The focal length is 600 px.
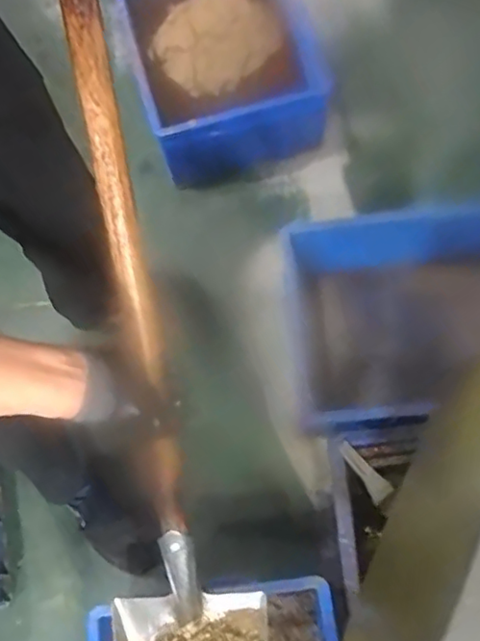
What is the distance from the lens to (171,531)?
654mm

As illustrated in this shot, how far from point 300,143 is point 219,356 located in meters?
0.48

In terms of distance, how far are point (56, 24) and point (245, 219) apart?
0.76m

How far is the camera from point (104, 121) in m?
0.53

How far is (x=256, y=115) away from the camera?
47.27 inches

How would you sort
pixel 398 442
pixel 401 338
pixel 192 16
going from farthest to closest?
pixel 192 16
pixel 401 338
pixel 398 442

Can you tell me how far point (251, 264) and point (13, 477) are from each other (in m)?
0.62

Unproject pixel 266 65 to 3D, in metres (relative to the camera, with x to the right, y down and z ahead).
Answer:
(0.055, -0.506, 1.225)

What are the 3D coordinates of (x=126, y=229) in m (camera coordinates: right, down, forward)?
(-0.104, -0.083, 0.558)

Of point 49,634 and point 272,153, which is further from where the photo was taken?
point 272,153

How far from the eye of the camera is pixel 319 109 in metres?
1.22

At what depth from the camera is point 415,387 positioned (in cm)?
111.0

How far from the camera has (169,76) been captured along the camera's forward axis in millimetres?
1263

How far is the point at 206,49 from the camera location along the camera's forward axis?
1.27 m

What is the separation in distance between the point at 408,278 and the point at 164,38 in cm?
71.1

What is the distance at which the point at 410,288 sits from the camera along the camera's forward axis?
1.20m

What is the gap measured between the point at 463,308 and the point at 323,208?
357 millimetres

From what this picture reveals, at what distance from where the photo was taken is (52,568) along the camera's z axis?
106.1 cm

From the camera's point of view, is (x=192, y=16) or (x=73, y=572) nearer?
(x=73, y=572)

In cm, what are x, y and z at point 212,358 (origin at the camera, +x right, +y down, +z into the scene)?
(-5.5, 7.7, 119.2)

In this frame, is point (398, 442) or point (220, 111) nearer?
point (398, 442)

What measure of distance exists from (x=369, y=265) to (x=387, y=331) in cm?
15.4

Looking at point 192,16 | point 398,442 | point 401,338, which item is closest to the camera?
point 398,442
